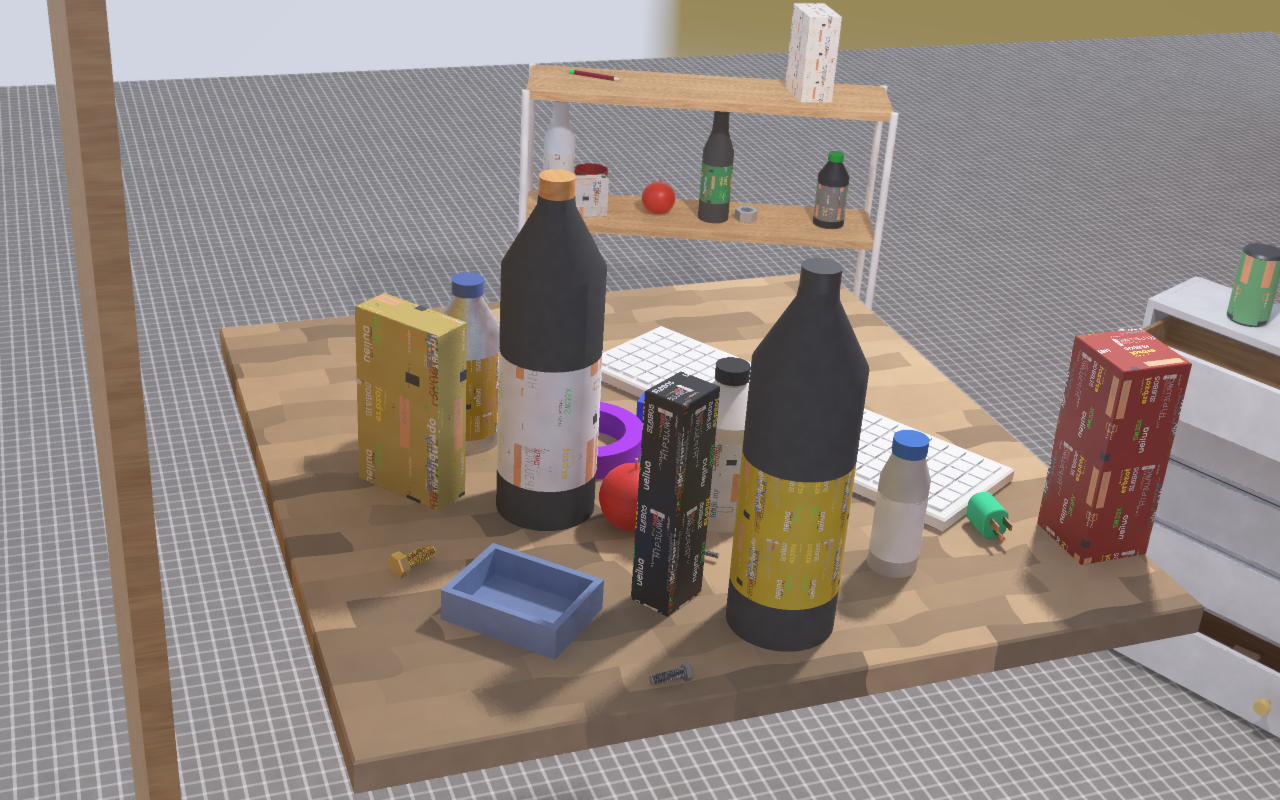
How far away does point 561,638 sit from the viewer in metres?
1.247

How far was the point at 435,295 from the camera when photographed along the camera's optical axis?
4.045 metres

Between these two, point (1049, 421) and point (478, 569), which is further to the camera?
point (1049, 421)

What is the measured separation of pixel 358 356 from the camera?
1411 mm

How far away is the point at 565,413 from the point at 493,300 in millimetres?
2711

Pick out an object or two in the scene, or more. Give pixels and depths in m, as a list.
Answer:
- tray [522, 600]: 1.309 m
- box [1112, 444]: 1.356 m

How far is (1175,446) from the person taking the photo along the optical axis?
2.713m

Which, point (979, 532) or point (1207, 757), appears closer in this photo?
point (979, 532)

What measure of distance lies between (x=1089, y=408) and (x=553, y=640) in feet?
1.641

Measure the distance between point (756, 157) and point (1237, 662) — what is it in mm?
2802

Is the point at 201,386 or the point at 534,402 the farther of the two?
the point at 201,386

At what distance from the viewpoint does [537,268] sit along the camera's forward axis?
130.2cm

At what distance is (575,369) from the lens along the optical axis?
134.2cm

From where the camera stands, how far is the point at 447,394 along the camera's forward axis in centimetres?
138.3

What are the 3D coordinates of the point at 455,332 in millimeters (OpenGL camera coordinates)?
(-156, 57, -1366)

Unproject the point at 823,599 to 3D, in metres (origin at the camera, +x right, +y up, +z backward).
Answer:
(0.143, -0.156, -1.262)

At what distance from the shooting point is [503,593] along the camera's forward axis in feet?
4.318

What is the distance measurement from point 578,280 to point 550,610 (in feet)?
0.876
